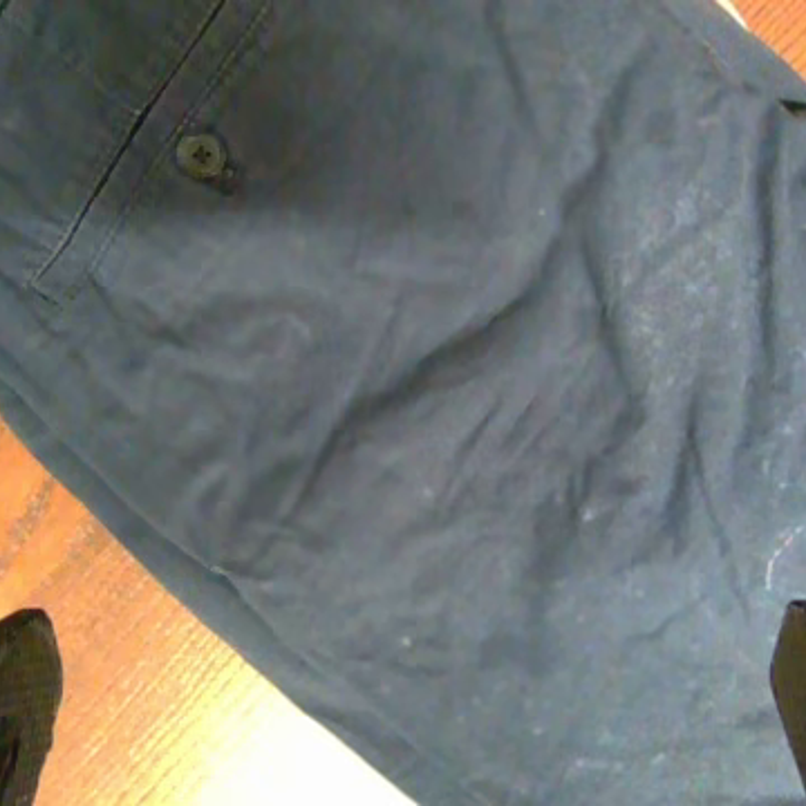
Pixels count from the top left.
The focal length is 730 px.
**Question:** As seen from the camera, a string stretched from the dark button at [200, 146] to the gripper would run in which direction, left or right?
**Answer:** right

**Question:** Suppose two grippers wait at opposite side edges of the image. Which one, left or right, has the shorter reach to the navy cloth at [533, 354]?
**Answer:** right

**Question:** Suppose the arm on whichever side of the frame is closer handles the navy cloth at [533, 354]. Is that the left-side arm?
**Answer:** no

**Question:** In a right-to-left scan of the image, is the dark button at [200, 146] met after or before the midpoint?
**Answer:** after

